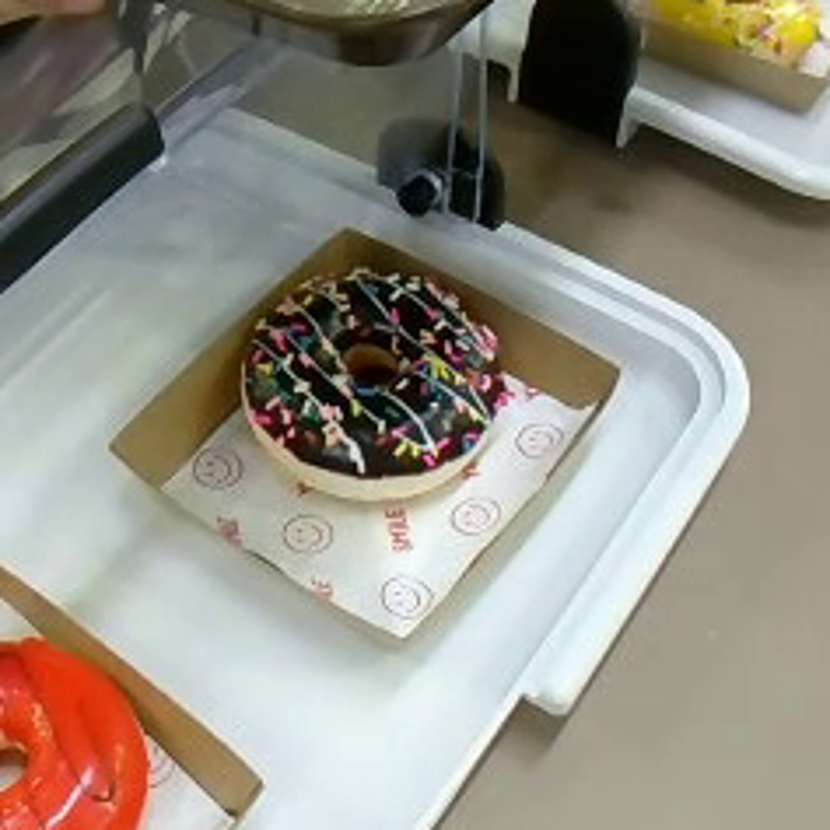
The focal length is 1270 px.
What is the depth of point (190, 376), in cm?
45.4
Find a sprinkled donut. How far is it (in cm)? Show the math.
Position in the image: (372, 379)
Edge pixels: (287, 298), (458, 469)
Span in pixels = √((458 − 287)² + (469 − 298)²) = 242 px
Real span ≈ 9.1 cm
Depth = focal length × real span / span in pixels = 1270 × 9.1 / 242 = 47.8 cm
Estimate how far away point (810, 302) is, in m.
0.522
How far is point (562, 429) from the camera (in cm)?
47.5
